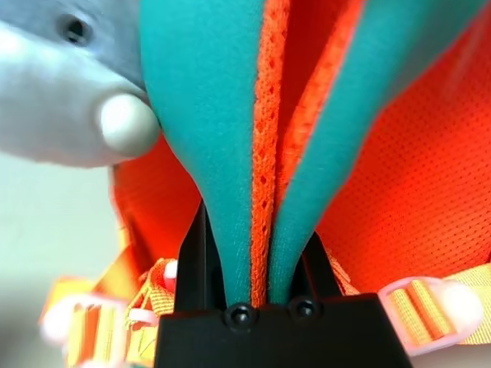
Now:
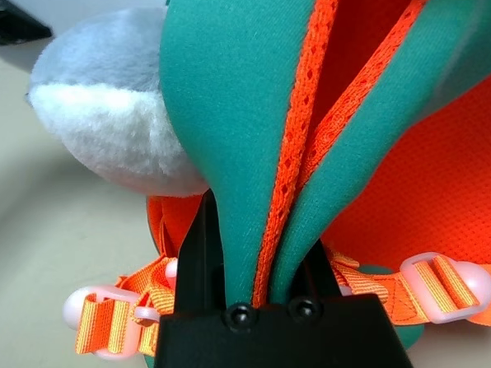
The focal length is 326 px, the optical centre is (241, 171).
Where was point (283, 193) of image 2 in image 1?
moved
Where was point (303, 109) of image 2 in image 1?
moved
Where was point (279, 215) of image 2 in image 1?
moved
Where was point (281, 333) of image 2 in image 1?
on the gripper
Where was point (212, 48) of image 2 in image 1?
moved
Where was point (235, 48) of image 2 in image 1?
moved
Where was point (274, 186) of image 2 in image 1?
moved
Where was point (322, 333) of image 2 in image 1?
on the gripper
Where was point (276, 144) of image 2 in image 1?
moved
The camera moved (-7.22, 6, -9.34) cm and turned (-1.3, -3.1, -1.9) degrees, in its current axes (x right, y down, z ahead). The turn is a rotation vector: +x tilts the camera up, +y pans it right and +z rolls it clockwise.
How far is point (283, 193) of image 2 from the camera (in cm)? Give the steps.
In image 1: it moved, so can't triangulate
Depth ≈ 6.6 cm
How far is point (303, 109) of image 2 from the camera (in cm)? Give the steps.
In image 1: it moved, so can't triangulate
Depth ≈ 6.1 cm
